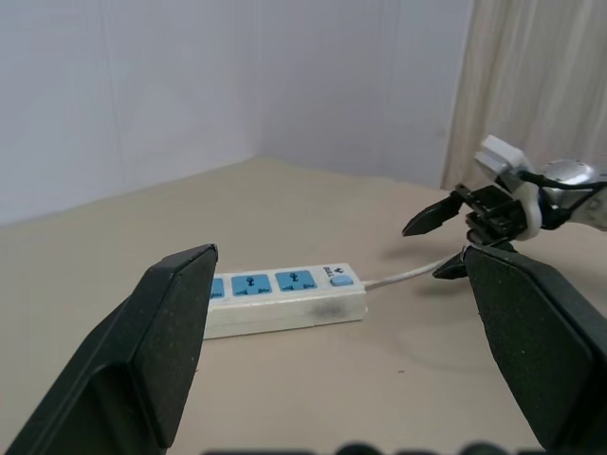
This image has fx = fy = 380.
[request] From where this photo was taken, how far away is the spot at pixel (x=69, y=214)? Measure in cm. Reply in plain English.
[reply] 57.2 centimetres.
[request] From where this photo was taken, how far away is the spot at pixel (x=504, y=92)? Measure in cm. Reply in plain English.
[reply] 108.8 centimetres.
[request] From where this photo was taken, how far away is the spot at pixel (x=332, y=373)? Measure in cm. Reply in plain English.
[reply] 28.6 centimetres.
